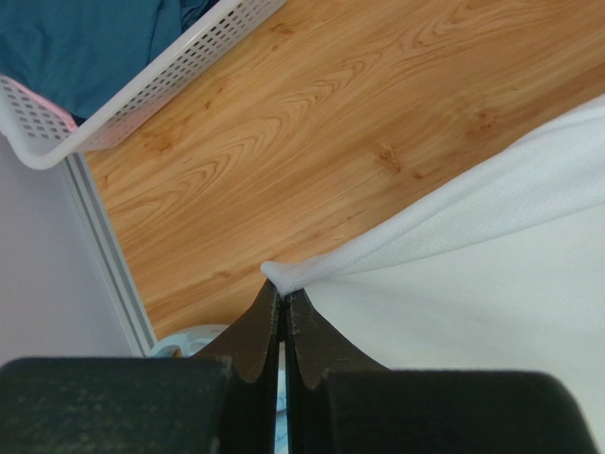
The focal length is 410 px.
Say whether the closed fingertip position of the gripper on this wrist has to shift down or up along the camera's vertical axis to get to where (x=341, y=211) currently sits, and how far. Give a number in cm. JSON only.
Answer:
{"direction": "up", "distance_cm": 3.6}

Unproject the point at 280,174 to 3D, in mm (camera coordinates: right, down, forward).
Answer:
(-24, -55, 432)

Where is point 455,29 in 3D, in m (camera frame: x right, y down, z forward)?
(0.142, -0.184, 0.387)

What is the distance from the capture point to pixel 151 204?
0.473 metres

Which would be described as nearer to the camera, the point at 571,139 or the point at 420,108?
the point at 571,139

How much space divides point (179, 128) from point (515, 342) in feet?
1.298

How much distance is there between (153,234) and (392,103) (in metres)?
0.299

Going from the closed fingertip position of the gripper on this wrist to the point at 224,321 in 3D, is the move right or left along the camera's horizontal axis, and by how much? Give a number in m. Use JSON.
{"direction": "left", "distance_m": 0.079}

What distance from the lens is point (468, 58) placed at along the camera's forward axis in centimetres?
38.4

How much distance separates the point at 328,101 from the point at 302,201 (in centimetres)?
10.5

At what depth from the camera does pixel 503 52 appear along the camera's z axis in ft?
1.233

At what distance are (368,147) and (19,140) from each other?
34.8 centimetres

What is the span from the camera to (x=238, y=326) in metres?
0.093

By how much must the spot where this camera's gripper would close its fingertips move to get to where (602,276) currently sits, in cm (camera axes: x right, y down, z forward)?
(15.3, 0.4, 5.5)

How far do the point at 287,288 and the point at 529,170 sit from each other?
11.0 centimetres

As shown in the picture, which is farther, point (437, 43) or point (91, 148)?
point (91, 148)

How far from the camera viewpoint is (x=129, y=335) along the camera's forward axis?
51.1 centimetres

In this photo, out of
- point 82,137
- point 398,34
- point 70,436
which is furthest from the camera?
point 398,34

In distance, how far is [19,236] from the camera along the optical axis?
1.510 ft

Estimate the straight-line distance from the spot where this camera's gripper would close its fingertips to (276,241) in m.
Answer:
0.282

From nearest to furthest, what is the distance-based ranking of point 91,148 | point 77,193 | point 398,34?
point 398,34 → point 91,148 → point 77,193

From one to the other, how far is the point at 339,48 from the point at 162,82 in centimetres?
18.1

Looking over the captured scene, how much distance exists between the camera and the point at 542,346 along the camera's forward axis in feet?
0.709

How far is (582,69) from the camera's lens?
1.177 ft

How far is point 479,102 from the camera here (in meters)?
0.380

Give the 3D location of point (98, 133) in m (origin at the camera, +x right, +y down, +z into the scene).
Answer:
(-0.210, -0.096, 0.411)
